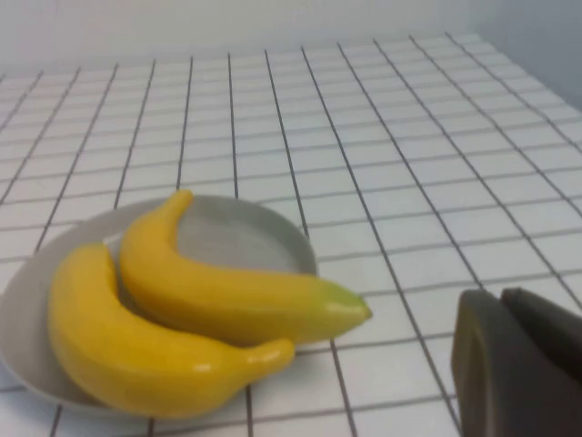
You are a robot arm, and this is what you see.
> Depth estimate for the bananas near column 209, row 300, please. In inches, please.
Roughly 11.5 in.
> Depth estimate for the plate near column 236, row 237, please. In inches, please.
Roughly 15.8 in.
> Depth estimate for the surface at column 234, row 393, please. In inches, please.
Roughly 10.5 in.
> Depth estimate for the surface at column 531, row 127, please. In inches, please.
Roughly 20.7 in.
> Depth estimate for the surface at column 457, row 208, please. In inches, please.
Roughly 16.6 in.
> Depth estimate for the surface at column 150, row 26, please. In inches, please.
Roughly 28.4 in.
